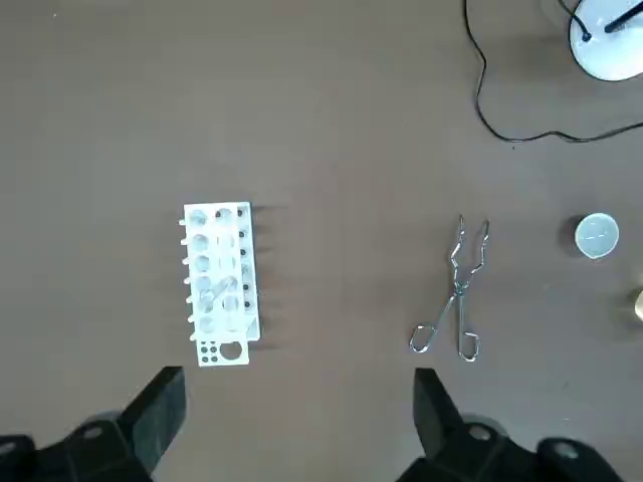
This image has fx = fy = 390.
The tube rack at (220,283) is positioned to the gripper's left.
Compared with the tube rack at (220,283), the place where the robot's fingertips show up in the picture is lower.
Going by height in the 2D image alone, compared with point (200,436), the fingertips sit higher.
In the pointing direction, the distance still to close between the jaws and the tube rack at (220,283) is 35.9 cm.
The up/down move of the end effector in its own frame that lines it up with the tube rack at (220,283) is 4.5 cm down.
